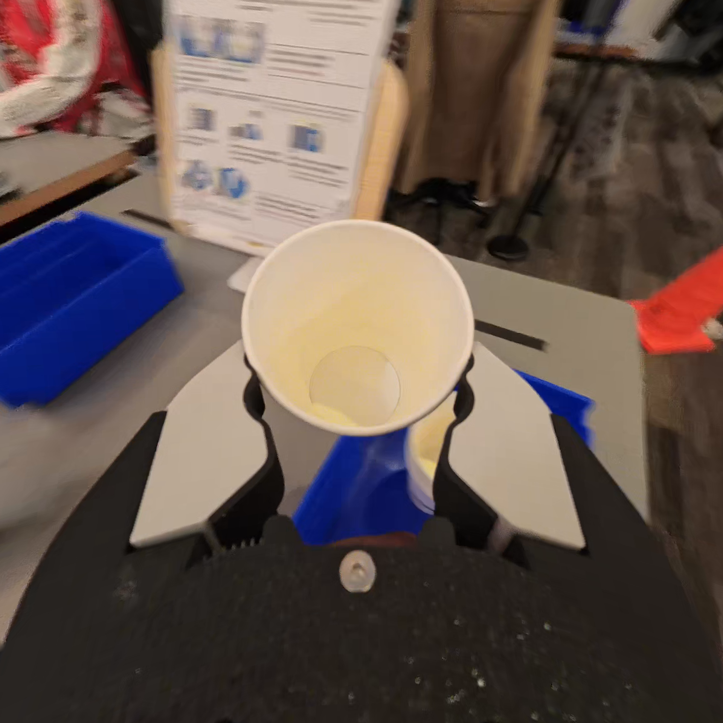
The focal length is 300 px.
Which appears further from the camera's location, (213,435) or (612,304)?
(612,304)

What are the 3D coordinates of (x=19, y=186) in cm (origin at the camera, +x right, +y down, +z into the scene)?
(-78.7, -40.3, 69.9)

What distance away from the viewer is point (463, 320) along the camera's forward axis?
0.12 metres

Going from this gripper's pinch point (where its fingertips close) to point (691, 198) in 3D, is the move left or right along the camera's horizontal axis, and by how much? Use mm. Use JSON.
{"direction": "right", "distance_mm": 2337}

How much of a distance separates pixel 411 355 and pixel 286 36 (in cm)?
41.2

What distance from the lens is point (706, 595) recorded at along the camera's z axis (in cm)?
87.2

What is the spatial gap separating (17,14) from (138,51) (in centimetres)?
30.9

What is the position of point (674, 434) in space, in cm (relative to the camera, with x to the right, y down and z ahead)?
(118.8, 27.7, 115.1)

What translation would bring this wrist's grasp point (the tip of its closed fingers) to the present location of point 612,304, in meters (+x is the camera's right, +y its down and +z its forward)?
(0.444, -0.091, 0.393)

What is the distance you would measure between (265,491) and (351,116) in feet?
1.32

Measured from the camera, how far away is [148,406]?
425 mm

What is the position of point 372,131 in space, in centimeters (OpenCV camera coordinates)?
(1.3, -25.4, 33.6)

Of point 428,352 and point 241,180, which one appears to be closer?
point 428,352

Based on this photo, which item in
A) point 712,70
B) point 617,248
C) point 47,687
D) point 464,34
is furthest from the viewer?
point 712,70

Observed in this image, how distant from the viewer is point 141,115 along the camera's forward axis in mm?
1148

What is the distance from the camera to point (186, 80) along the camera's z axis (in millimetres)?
387

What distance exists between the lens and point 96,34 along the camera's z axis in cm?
98.4

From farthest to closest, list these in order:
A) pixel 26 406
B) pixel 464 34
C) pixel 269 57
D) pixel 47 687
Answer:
pixel 464 34
pixel 26 406
pixel 269 57
pixel 47 687

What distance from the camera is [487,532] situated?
0.06m

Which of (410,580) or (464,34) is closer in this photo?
(410,580)

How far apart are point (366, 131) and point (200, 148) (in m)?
0.24

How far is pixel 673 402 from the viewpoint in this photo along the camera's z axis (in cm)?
123.0

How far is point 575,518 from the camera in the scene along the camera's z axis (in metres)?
0.06

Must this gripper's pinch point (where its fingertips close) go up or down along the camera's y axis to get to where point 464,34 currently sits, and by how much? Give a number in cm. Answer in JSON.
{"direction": "up", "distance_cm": 120.8}

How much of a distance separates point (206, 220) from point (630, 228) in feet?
8.32

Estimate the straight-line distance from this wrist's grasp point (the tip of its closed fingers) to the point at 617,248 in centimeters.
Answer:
236.2
